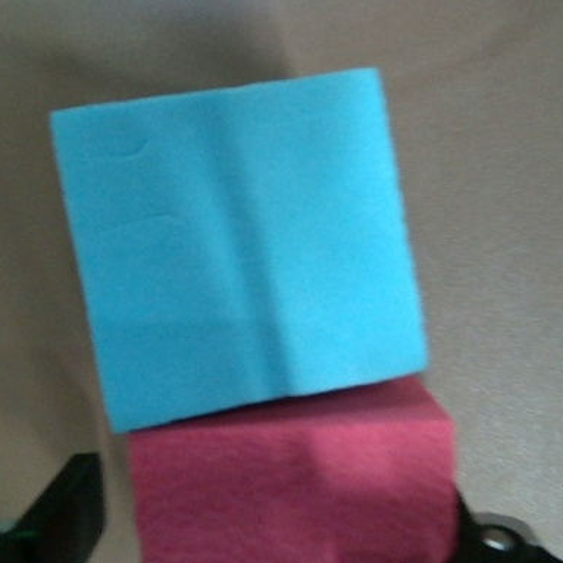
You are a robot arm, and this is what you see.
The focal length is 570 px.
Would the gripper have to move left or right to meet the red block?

Right, no doubt.

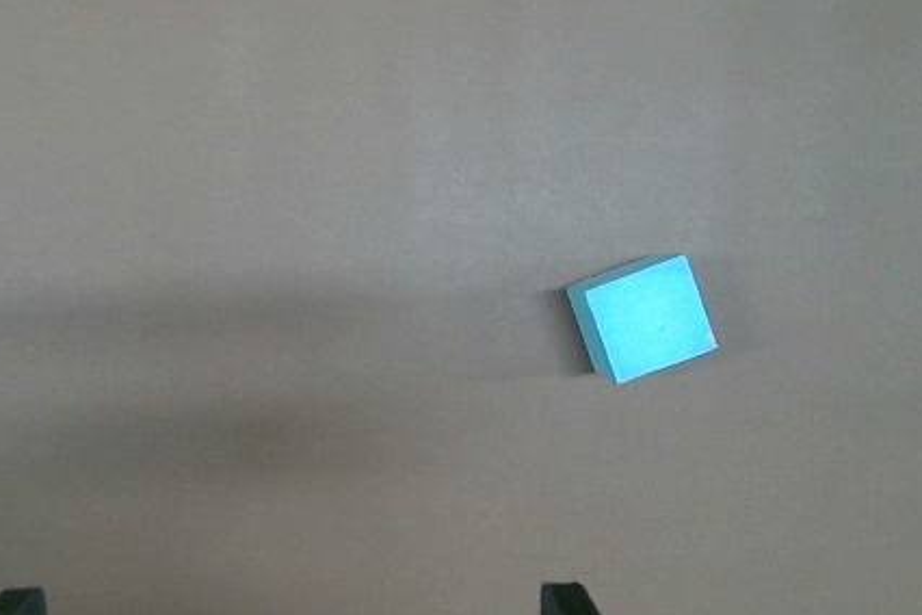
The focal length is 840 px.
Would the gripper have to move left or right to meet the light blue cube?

Right, no doubt.

